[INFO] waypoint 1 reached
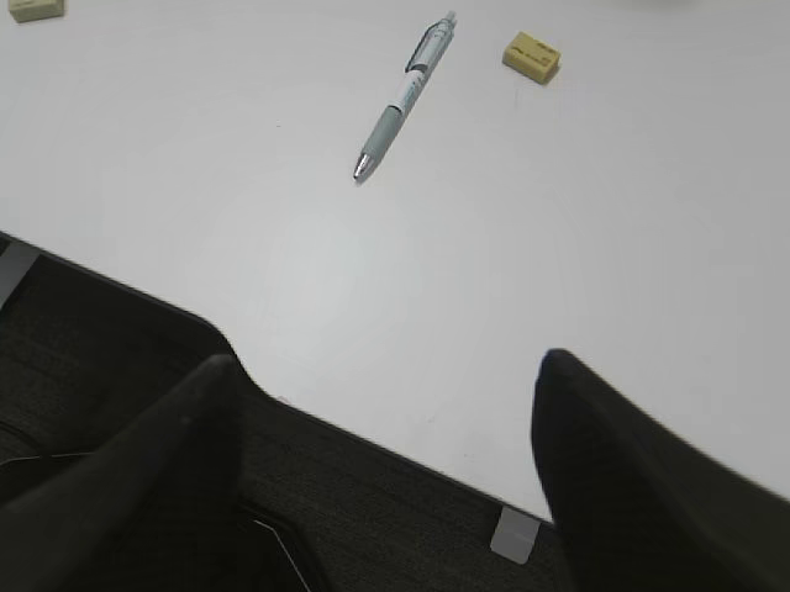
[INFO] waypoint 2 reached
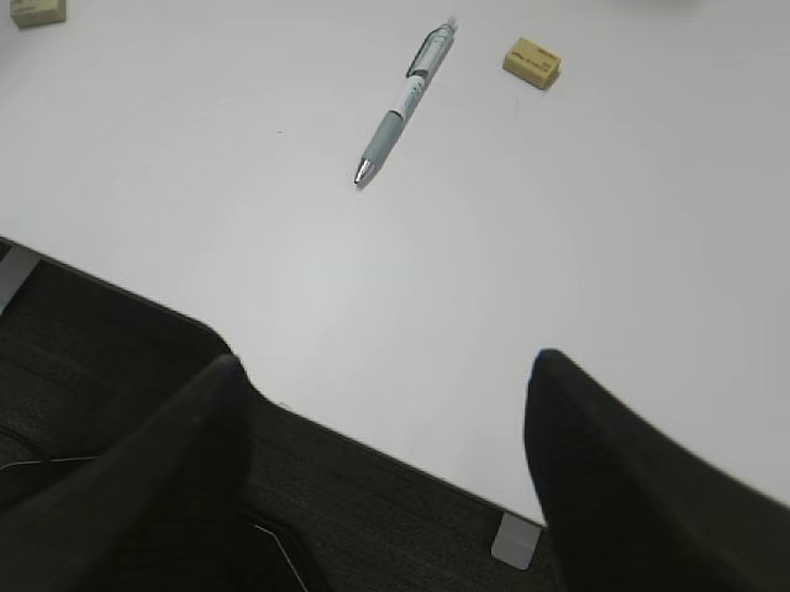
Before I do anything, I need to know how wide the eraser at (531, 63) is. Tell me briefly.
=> A gripper closing on the eraser at (531, 63) needs an opening of about 0.024 m.
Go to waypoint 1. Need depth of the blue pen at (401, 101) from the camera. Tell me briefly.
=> Seen from the camera, the blue pen at (401, 101) lies at a depth of 0.383 m.
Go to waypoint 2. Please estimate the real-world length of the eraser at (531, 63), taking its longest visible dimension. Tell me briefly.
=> The real-world length of the eraser at (531, 63) comes to approximately 0.036 m.
